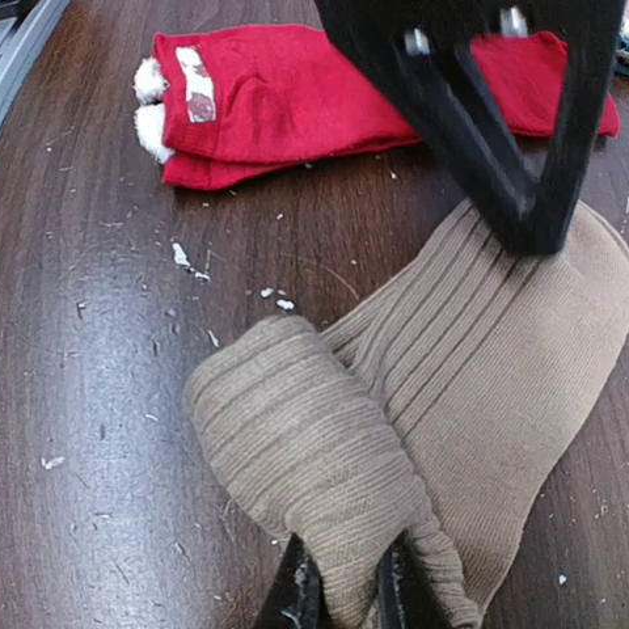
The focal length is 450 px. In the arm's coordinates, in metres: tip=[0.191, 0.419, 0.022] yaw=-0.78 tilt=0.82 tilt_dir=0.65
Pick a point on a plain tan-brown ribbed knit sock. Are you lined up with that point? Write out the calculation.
Plain tan-brown ribbed knit sock: pixel (482, 354)
Going straight down, the gripper lands at: (351, 551)
Gap right in the image ≈ 0.043 m
Gap up in the image ≈ 0.052 m
Image right, in the arm's axes = (cos(yaw), sin(yaw)) = (cos(-0.78), sin(-0.78)) = (0.711, -0.703)
Image up, in the arm's axes = (-sin(yaw), cos(yaw)) = (0.703, 0.711)
Move = gap right × image right + gap up × image up = 0.043 × (0.711, -0.703) + 0.052 × (0.703, 0.711) = (0.067, 0.007) m
New position = tip + move = (0.191, 0.419) + (0.067, 0.007) = (0.258, 0.426) m
Distance to move = √(0.067² + 0.007²) = 0.067 m
Lined up (within 0.02 m)? 0.067 ≥ 0.02, so no
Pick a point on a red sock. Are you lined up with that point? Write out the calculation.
Red sock: pixel (261, 98)
Going straight down, the gripper lands at: (351, 551)
Gap right in the image ≈ -0.028 m
Gap up in the image ≈ 0.137 m
Image right, in the arm's axes = (cos(yaw), sin(yaw)) = (cos(-0.78), sin(-0.78)) = (0.711, -0.703)
Image up, in the arm's axes = (-sin(yaw), cos(yaw)) = (0.703, 0.711)
Move = gap right × image right + gap up × image up = -0.028 × (0.711, -0.703) + 0.137 × (0.703, 0.711) = (0.076, 0.117) m
New position = tip + move = (0.191, 0.419) + (0.076, 0.117) = (0.267, 0.536) m
Distance to move = √(0.076² + 0.117²) = 0.140 m
Lined up (within 0.02 m)? 0.140 ≥ 0.02, so no
